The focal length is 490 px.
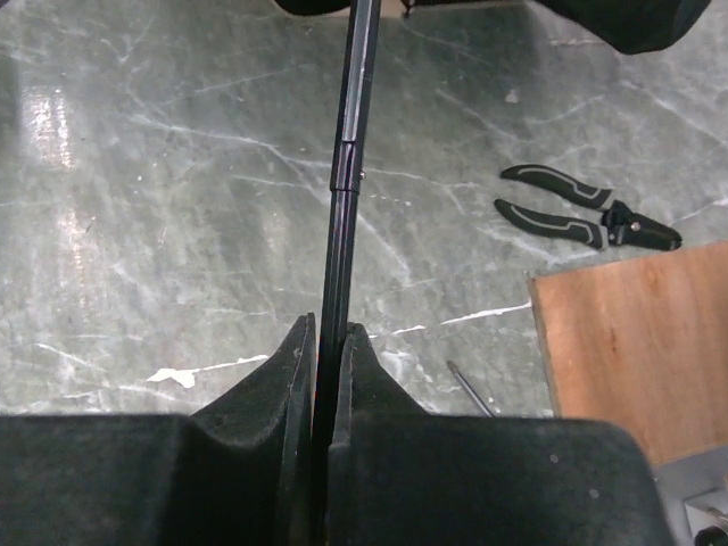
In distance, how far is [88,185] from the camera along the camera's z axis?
359 millimetres

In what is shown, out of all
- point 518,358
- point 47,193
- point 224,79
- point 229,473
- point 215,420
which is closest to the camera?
point 229,473

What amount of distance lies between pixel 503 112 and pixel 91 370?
38.9 cm

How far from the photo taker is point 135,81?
1.220 feet

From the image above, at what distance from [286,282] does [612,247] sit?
285 mm

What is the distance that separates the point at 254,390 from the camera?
0.09 metres

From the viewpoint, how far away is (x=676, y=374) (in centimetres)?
42.7

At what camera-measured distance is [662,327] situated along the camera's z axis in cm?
42.9

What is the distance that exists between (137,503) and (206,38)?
42.3 cm

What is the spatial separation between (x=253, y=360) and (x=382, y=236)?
0.461 feet

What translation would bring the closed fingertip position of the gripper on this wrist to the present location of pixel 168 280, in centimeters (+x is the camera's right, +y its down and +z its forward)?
(-13.6, -1.2, 21.6)

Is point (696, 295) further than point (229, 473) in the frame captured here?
Yes

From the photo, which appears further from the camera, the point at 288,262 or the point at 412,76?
the point at 412,76

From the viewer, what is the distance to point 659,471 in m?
0.41

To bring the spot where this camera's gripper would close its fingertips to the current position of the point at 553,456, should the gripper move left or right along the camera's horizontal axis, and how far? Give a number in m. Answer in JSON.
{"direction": "right", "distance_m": 0.023}

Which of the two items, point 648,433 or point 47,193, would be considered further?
point 648,433

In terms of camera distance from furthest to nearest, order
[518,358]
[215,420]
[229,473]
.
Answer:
[518,358]
[215,420]
[229,473]

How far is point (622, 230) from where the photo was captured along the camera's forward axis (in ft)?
1.42

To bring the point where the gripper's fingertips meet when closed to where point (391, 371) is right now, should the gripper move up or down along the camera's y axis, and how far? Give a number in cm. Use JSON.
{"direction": "down", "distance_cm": 6.0}

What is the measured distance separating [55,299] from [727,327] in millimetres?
554

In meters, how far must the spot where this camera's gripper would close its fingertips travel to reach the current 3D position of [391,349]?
0.25

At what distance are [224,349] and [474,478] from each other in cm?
35.8

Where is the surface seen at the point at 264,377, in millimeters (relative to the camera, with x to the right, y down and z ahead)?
(-20, 20, 96)

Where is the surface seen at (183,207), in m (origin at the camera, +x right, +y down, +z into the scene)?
(-0.138, -0.050, 0.371)

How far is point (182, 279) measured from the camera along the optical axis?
14.45 inches

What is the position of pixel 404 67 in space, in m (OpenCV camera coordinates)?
(0.034, -0.173, 0.415)

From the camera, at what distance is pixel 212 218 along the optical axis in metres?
0.38
